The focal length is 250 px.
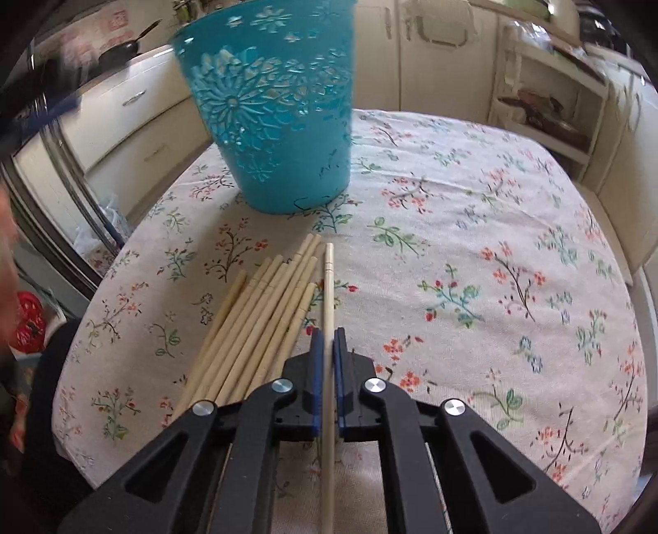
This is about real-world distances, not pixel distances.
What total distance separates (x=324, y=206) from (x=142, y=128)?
1.245 metres

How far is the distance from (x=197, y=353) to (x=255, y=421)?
9.0cm

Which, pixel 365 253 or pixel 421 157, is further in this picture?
pixel 421 157

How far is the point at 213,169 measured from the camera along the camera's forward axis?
0.254m

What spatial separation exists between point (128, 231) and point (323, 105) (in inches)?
38.55

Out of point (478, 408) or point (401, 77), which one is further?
point (401, 77)

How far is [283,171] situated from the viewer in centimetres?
15.8

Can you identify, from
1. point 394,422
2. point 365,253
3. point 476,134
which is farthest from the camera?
point 476,134

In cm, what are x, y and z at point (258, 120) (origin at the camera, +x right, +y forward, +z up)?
(-4.1, 12.3, 9.0)

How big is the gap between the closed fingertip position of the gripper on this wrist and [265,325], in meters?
0.039

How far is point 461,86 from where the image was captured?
25.34 inches

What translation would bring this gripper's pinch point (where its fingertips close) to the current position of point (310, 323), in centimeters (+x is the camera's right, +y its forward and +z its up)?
(-1.1, 0.7, 1.0)

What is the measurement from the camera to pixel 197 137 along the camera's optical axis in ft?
3.847

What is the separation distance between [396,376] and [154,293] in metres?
0.176

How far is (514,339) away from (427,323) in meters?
0.056

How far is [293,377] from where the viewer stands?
86 mm

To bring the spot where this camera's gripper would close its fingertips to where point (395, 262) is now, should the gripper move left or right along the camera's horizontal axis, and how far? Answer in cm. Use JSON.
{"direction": "right", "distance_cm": 4.0}

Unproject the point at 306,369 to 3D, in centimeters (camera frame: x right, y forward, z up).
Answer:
(-0.8, 9.0, -3.5)

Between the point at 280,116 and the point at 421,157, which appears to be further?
the point at 421,157

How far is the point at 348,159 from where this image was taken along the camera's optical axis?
185 mm

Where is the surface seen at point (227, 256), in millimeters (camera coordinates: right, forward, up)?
(-73, 173, 13)

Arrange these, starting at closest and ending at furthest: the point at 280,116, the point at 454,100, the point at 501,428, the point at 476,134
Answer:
1. the point at 501,428
2. the point at 280,116
3. the point at 476,134
4. the point at 454,100

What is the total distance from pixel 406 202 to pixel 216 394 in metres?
0.184

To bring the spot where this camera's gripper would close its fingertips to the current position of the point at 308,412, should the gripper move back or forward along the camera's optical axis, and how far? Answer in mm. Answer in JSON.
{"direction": "back", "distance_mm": 59}

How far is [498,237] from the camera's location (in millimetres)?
155

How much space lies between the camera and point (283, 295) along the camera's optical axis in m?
0.147

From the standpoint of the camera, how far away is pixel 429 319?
12.8 cm
